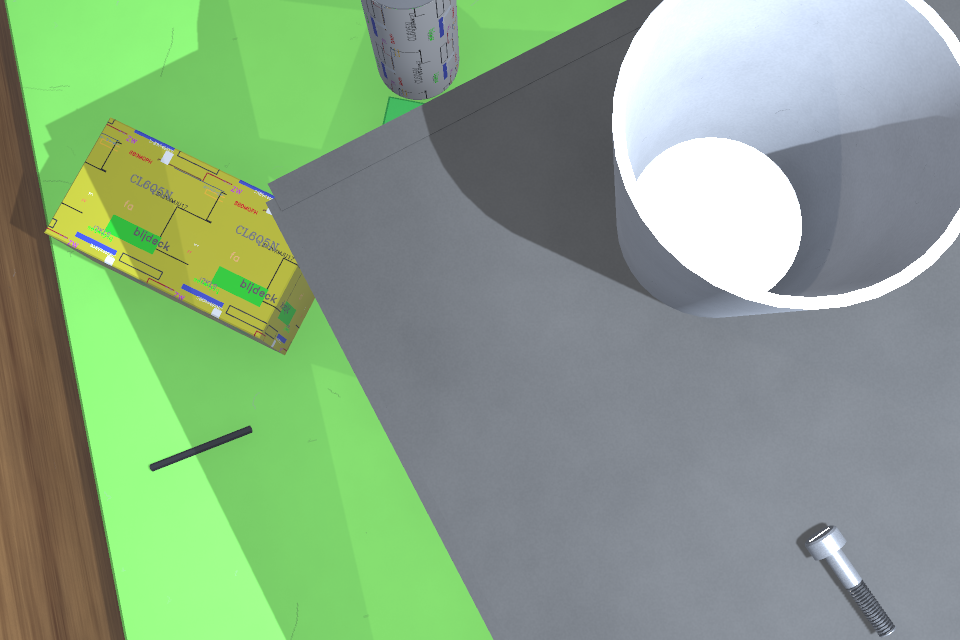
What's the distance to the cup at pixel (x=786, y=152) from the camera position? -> 32.8 centimetres.
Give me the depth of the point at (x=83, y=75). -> 65.5 centimetres.
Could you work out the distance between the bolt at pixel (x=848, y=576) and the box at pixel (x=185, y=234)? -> 39.4 centimetres.
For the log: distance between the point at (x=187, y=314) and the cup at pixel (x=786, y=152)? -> 41.7 centimetres.
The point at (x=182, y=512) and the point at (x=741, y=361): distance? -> 40.0 centimetres.
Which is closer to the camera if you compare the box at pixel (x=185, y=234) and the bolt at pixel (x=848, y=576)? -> The bolt.
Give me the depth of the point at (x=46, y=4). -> 66.3 centimetres.
